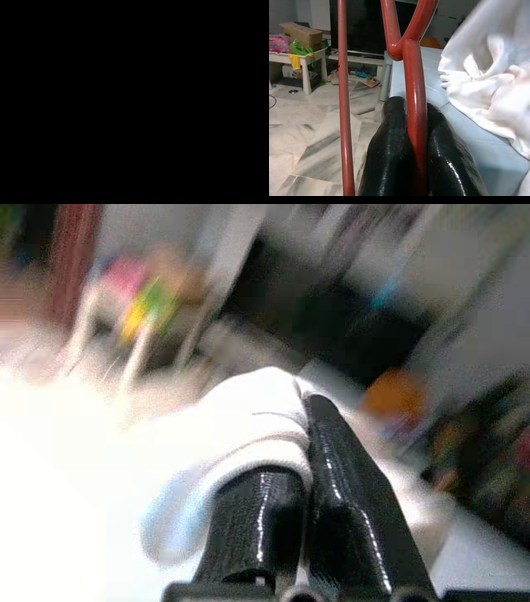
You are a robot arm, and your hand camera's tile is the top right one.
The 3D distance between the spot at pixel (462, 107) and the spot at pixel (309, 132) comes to 117.4 centimeters.
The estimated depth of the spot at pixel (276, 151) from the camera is 96.7 centimeters.
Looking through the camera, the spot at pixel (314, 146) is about 103.3 centimeters away.
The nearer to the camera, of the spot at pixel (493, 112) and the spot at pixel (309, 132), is the spot at pixel (493, 112).
